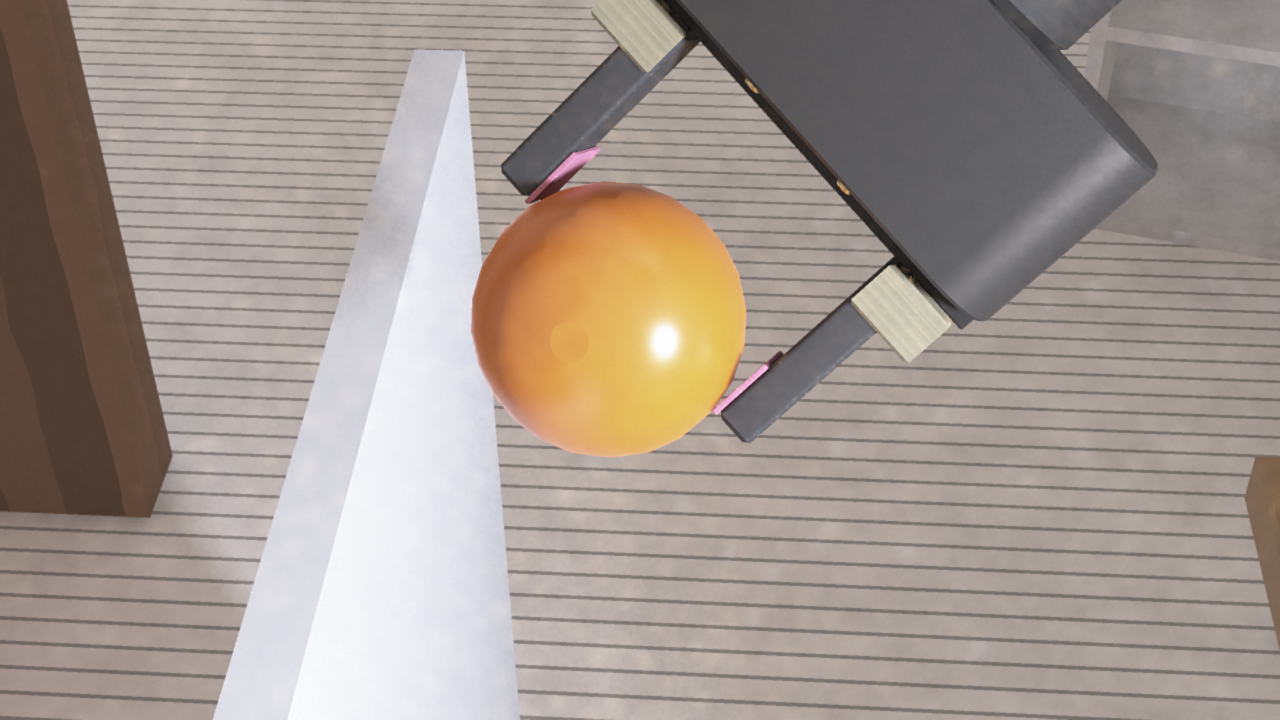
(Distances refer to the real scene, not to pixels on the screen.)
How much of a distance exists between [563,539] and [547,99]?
697 mm

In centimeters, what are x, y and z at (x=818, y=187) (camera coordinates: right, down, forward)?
(19.1, -18.4, 208.6)

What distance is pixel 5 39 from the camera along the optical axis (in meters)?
1.40

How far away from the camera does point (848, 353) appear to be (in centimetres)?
49.6

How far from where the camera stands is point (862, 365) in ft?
6.12

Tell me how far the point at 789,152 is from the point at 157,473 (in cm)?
78.8

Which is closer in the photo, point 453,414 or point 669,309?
point 669,309

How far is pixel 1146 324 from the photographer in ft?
6.25

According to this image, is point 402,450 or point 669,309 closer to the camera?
point 669,309

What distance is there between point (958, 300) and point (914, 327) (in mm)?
17

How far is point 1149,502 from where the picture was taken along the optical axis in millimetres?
1719

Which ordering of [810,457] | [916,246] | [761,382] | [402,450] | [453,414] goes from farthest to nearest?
[810,457], [453,414], [402,450], [761,382], [916,246]

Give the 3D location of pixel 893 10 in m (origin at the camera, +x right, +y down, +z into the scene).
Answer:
(0.060, -0.083, 0.464)

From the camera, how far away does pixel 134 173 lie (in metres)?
2.12

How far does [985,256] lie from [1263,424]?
1.41 meters

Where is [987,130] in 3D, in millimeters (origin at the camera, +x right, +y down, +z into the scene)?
(82, -54, 463)

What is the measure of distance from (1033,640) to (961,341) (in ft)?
1.25

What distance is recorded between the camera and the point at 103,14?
2.38 m

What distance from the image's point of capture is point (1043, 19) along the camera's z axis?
0.46m

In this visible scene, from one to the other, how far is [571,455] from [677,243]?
1.29 m

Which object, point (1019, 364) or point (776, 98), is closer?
point (776, 98)

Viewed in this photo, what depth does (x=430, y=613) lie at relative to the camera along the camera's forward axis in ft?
2.45

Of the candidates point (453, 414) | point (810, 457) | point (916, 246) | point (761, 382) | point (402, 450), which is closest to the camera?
point (916, 246)
